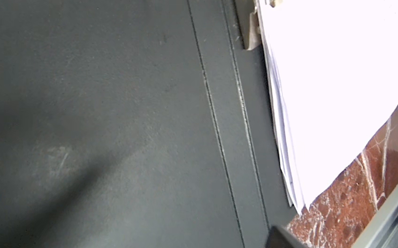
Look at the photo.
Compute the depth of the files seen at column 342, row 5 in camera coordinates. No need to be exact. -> I'd estimate 24 centimeters.
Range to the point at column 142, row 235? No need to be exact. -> That's 14 centimeters.
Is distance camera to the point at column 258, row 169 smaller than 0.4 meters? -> yep
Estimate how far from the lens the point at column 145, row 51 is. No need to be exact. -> I'd estimate 13 centimeters.
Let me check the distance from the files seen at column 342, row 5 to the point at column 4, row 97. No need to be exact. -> About 22 centimeters apart.
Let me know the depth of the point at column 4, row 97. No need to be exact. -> 9 centimeters or so.
